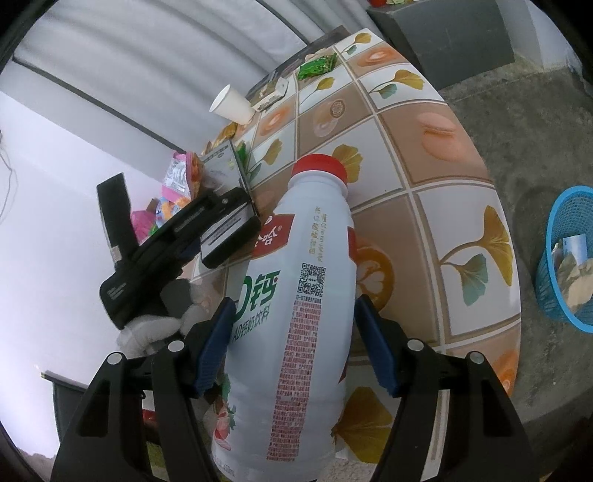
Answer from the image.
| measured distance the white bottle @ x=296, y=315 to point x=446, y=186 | 0.12 metres |
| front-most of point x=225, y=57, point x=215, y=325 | point x=215, y=325 |
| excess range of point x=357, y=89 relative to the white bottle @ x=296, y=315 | 0.13 metres |
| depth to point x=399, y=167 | 0.15 metres |
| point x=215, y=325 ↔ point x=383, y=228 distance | 0.11 metres |
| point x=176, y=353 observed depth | 0.07 metres |
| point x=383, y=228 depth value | 0.14 metres |
